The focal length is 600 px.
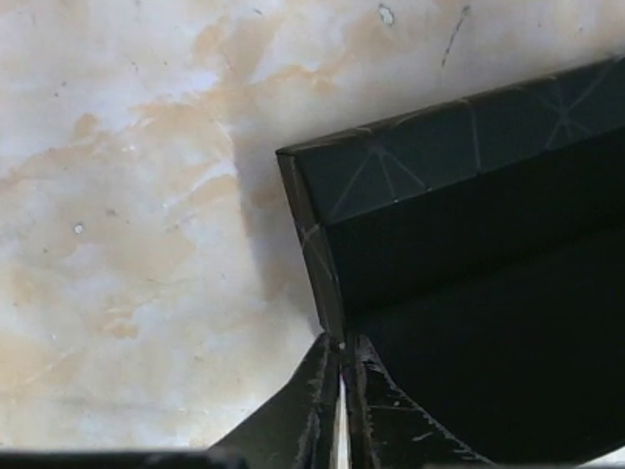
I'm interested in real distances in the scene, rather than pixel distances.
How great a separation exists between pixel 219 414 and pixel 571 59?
154 mm

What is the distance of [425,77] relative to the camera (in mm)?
178

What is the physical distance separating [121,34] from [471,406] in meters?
0.133

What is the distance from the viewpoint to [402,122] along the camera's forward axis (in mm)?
150

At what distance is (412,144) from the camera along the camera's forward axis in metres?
0.148

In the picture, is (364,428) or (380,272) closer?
(364,428)

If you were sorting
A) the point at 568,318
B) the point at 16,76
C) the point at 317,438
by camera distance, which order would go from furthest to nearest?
the point at 568,318 > the point at 16,76 > the point at 317,438

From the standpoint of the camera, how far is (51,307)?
0.158 metres

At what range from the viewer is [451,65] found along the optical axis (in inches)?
7.07

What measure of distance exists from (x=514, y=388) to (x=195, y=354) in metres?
0.089

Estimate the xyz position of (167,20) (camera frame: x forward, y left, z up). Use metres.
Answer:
(0.159, 0.037, 0.054)

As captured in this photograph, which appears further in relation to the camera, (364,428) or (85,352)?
(85,352)

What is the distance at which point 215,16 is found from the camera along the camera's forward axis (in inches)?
6.37

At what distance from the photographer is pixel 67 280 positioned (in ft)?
0.520

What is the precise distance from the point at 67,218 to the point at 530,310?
0.131m

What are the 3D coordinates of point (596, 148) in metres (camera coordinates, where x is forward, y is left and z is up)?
(0.186, -0.089, 0.027)

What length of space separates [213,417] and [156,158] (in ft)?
0.244

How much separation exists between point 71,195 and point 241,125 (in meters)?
0.047

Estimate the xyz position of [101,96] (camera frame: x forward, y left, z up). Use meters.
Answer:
(0.157, 0.053, 0.035)

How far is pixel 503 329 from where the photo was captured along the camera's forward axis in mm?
171

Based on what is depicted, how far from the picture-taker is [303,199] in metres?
0.150

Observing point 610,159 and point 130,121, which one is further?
point 610,159

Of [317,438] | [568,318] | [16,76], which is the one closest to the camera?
[317,438]
